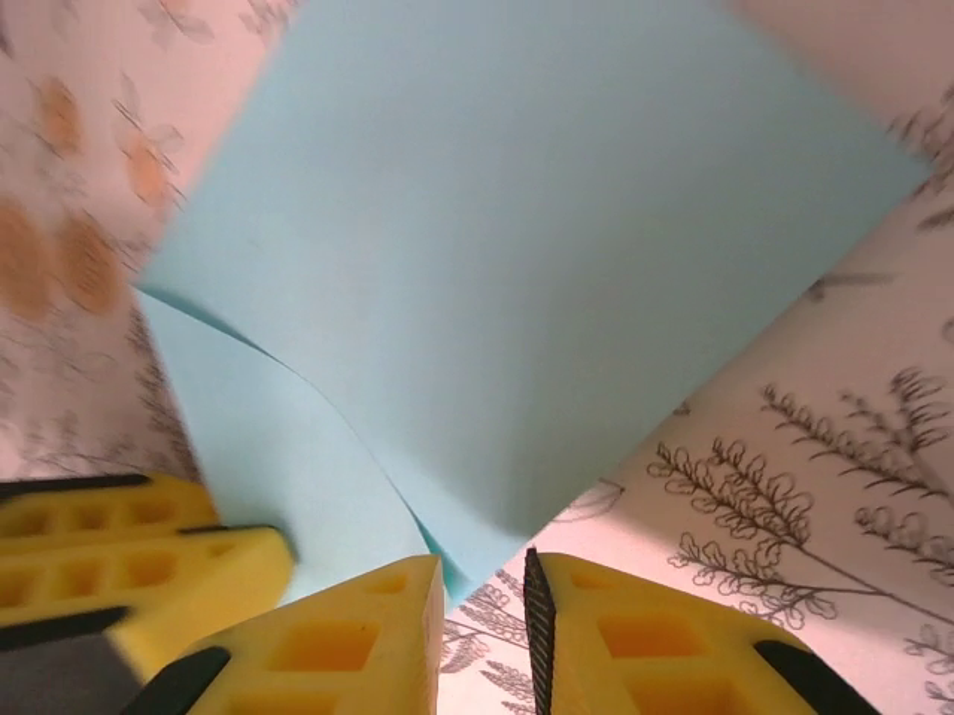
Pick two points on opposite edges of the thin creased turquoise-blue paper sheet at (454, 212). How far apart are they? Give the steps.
True size ~ 10.0 cm
Edge pixels: (289, 34), (653, 427)
Size in the image = sqrt((653 - 289)**2 + (427 - 34)**2) = 536 px
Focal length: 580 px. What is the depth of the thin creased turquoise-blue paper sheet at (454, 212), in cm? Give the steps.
Distance = focal length * true size / size in the image = 580 * 10.0 / 536 = 10.8 cm
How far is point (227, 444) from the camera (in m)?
0.152
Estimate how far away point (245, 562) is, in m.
0.128
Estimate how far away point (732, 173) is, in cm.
8.2
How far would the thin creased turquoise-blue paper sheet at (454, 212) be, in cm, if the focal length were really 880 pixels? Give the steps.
Distance = focal length * true size / size in the image = 880 * 10.0 / 536 = 16.4 cm
